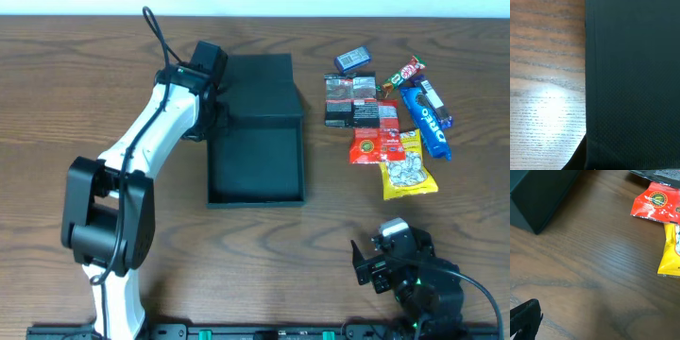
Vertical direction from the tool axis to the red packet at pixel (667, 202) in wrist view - up
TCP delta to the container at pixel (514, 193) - left 10 cm, up 6 cm, forward 9 cm
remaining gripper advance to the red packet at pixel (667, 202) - 18 cm
